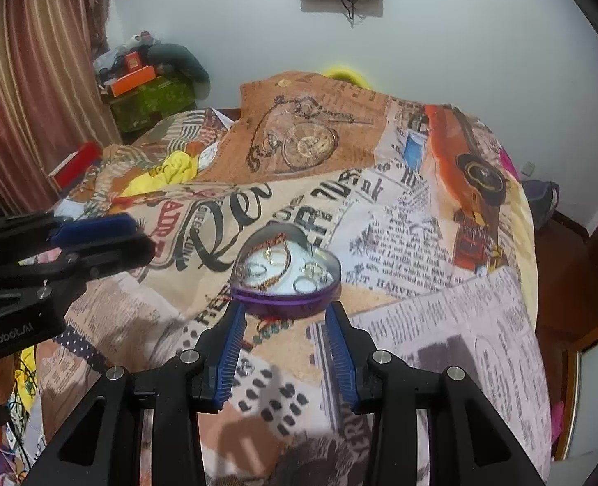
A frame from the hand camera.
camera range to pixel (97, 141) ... 49.2 in
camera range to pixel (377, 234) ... 11.6 in
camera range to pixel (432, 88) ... 39.9 in
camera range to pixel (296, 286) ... 8.8 in
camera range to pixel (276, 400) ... 6.6 in
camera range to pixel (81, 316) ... 8.2 in
